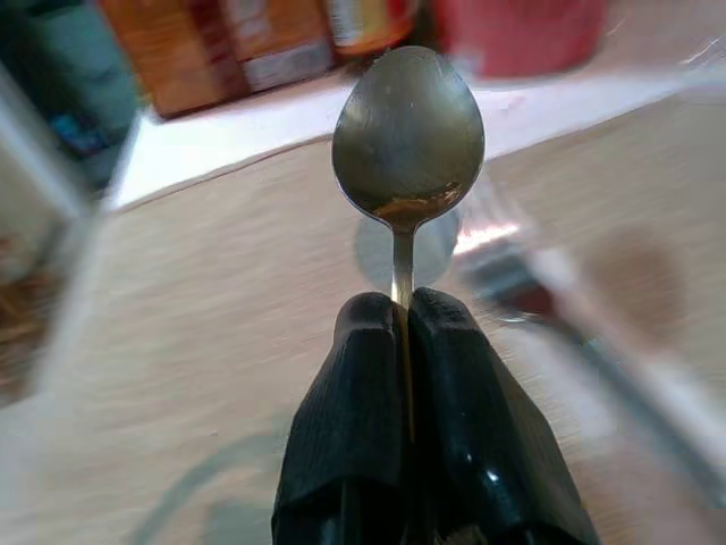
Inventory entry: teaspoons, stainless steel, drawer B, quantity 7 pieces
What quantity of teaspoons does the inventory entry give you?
The entry lists 7 pieces.
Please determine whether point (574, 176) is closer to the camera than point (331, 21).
yes
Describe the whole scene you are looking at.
My black gripper fingers are holding a metal spoon upright above a light tan surface. A blurred fork lies to the right, and orange and red containers stand on a white area at the back. Much of the scene around the spoon is smeared by blur.
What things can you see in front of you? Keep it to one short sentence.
I can see a spoon held in black gripper fingers, a blurry fork, a tan surface, and some orange and red containers.
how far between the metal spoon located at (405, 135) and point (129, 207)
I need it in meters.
Roughly 0.221m.
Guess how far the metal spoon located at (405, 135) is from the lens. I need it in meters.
Around 0.125m.
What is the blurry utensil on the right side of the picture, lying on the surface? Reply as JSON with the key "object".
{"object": "fork"}
